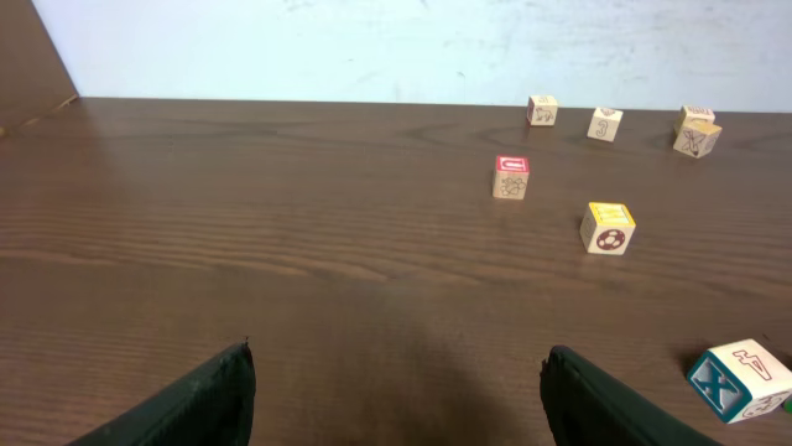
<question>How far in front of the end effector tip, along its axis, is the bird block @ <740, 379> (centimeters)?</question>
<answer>7.8 cm</answer>
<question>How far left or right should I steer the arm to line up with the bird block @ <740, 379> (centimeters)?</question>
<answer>17.7 cm right</answer>
